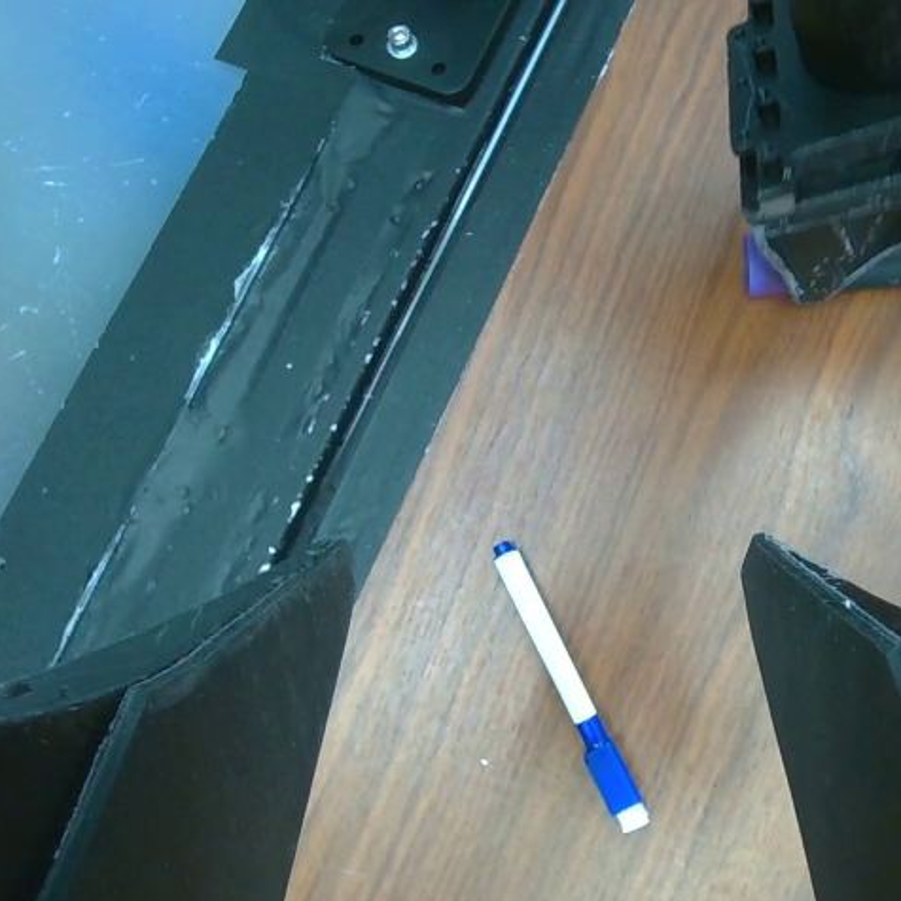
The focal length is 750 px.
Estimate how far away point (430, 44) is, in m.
0.322
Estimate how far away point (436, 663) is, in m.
0.283
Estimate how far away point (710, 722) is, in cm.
27.2
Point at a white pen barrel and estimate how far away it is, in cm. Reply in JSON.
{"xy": [513, 572], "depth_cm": 28.0}
